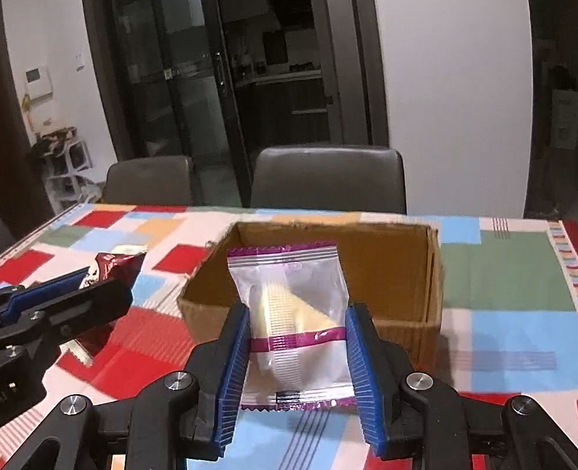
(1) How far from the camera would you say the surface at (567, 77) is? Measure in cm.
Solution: 237.9 centimetres
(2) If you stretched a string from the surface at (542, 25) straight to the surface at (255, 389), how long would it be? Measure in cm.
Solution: 393.7 centimetres
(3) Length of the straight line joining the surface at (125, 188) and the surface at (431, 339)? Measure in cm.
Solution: 102.3 centimetres
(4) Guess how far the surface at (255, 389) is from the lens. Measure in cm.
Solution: 11.4 centimetres
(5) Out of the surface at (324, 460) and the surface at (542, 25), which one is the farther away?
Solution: the surface at (542, 25)
